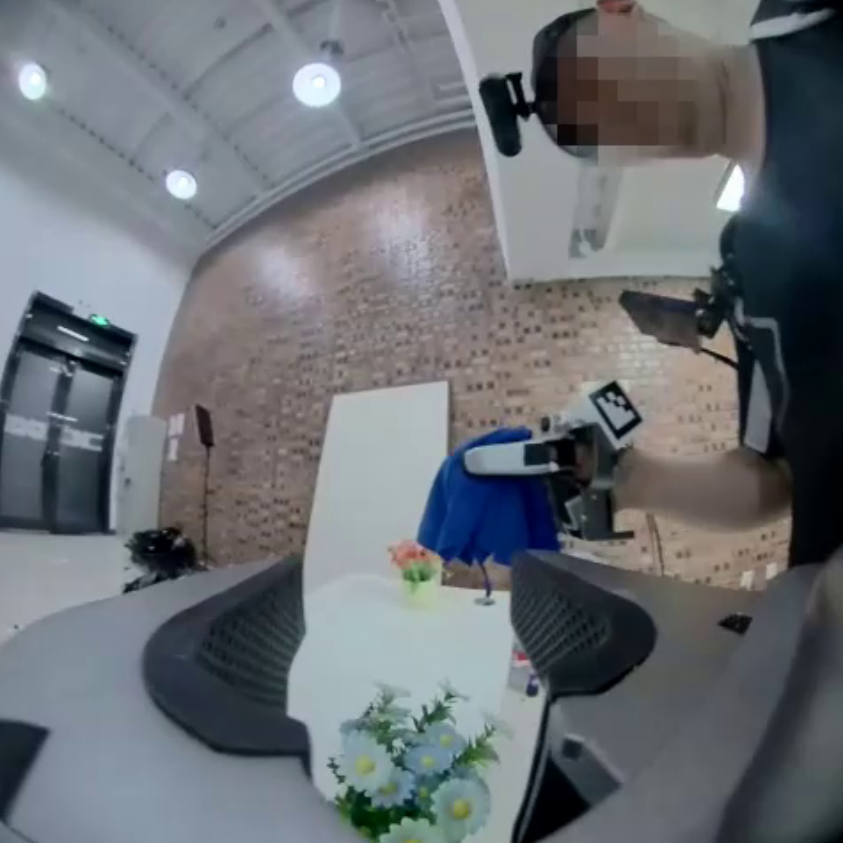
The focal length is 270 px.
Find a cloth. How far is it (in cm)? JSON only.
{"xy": [478, 517], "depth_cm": 25.4}
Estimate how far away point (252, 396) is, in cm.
250.2
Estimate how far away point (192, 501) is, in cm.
261.1
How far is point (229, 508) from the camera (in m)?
2.33
